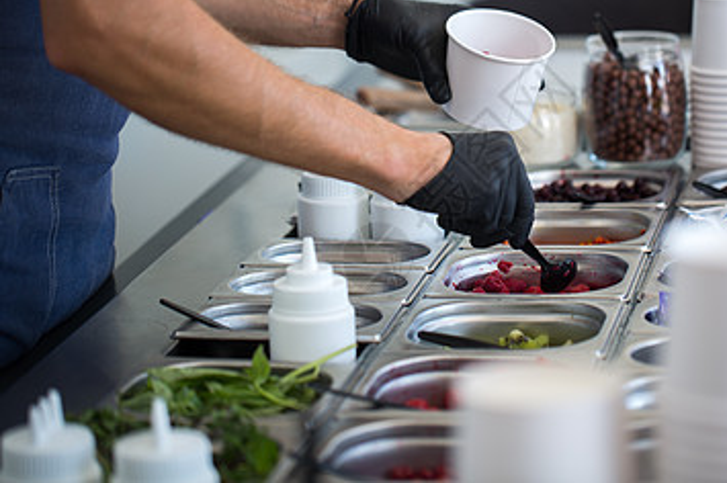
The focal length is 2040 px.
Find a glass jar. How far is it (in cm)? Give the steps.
Pixel: (635, 99)
Opposite edges: (631, 162), (639, 31)
Size in the image = √((639 - 631)² + (162 - 31)²) = 131 px
Real size ≈ 13.1 cm
Distance from the camera = focal length × real size / size in the image = 2040 × 13.1 / 131 = 204.0 cm
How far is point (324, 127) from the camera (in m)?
1.466
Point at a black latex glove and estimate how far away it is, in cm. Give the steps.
Pixel: (482, 191)
Opposite edges: (445, 134), (523, 242)
Size in the image = √((523 - 445)² + (242 - 134)²) = 133 px
Real size ≈ 10.3 cm
Distance from the camera = focal length × real size / size in the image = 2040 × 10.3 / 133 = 158.0 cm
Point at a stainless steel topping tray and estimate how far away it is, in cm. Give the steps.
Pixel: (512, 318)
Opposite edges: (398, 324), (617, 324)
Size in the image = 617 - 398 = 219 px
Real size ≈ 17.4 cm
Distance from the camera = focal length × real size / size in the image = 2040 × 17.4 / 219 = 162.1 cm
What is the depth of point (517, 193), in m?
1.606
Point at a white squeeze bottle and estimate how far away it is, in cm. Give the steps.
Pixel: (310, 312)
Opposite edges: (310, 238), (312, 361)
Size in the image = √((312 - 310)² + (361 - 238)²) = 123 px
Real size ≈ 8.9 cm
Distance from the camera = focal length × real size / size in the image = 2040 × 8.9 / 123 = 147.6 cm
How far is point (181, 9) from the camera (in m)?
1.416
